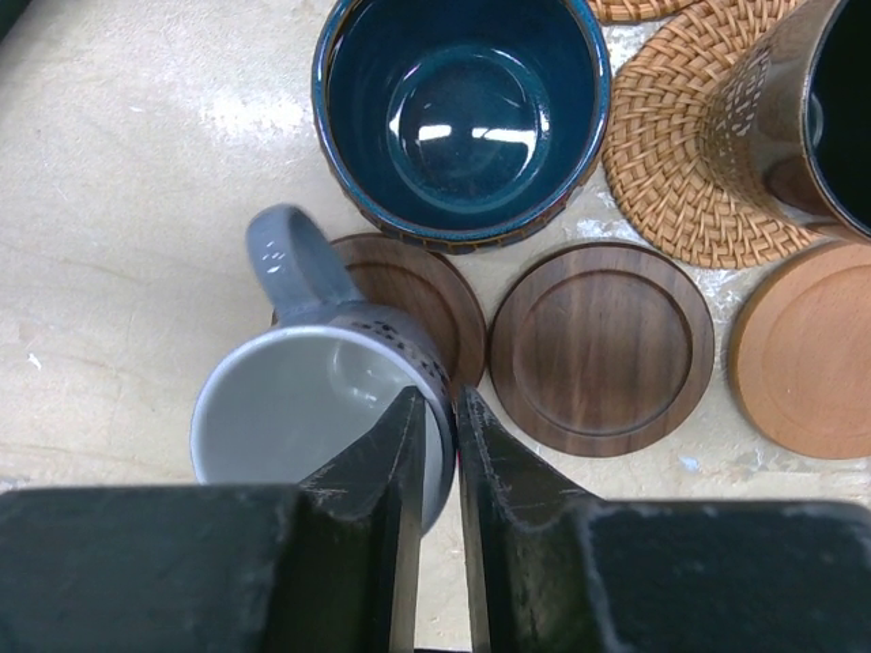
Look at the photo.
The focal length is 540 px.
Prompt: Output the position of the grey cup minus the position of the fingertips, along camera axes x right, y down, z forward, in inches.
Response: [-1.8, 0.5, 1.2]

